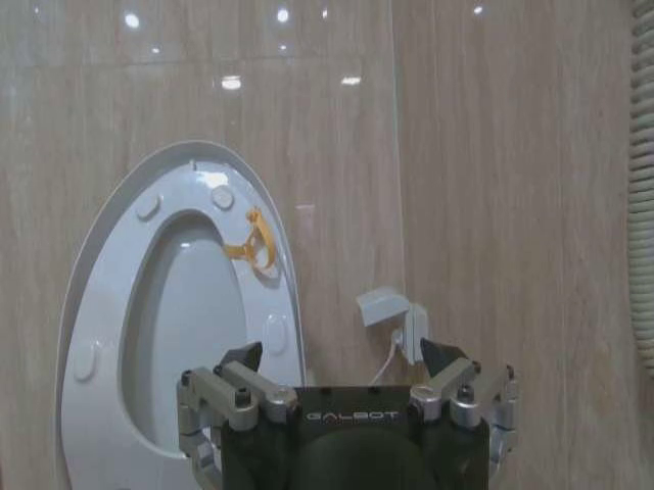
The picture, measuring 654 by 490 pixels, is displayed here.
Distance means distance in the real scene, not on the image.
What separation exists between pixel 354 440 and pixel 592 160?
13.74 inches

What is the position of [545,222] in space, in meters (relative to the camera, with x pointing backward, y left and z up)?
(-0.393, -0.251, 0.023)

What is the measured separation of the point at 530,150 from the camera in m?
0.411

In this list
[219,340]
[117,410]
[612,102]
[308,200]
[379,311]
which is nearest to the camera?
[612,102]

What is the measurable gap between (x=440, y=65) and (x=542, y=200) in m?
0.326

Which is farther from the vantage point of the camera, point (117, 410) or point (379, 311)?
point (379, 311)

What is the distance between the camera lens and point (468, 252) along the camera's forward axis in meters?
0.568

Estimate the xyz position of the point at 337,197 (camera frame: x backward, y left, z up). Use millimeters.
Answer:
(-884, -14, 102)

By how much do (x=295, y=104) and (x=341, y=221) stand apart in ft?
0.838

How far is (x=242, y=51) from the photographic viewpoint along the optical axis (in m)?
0.843

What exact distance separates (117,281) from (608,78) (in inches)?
26.41

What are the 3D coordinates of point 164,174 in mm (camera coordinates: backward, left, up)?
(-613, 312, 103)

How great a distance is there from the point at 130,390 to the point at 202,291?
0.160 metres

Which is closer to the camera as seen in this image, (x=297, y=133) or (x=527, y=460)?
(x=527, y=460)

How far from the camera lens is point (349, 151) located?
34.77 inches

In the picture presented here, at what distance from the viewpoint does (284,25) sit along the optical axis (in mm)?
854

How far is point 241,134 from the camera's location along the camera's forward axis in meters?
0.849

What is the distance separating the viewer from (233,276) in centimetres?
59.5

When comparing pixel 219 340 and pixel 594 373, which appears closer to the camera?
pixel 594 373

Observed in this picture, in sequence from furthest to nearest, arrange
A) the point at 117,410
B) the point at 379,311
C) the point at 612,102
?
the point at 379,311 > the point at 117,410 > the point at 612,102

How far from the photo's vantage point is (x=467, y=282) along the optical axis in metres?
0.576

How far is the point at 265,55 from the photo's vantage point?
850 mm

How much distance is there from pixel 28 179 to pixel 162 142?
1.059ft
